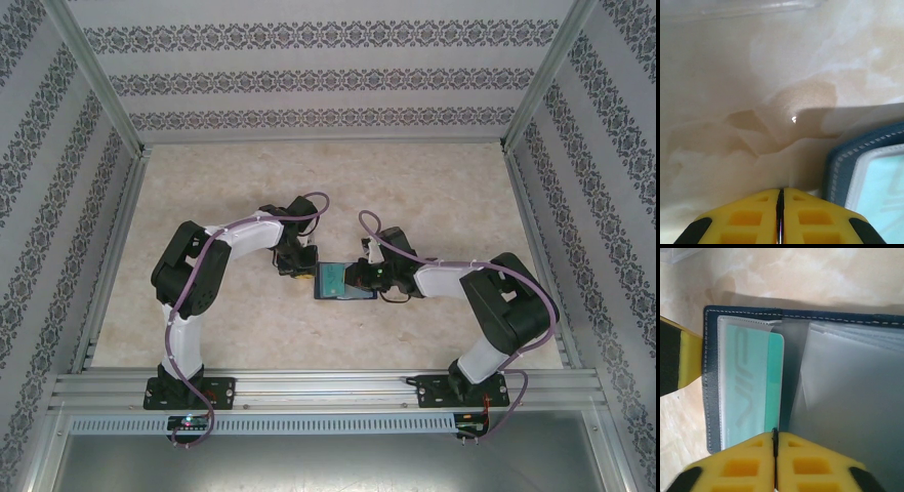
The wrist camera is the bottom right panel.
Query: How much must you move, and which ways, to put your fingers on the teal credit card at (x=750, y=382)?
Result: left 1.3 cm / up 1.2 cm / forward 2.9 cm
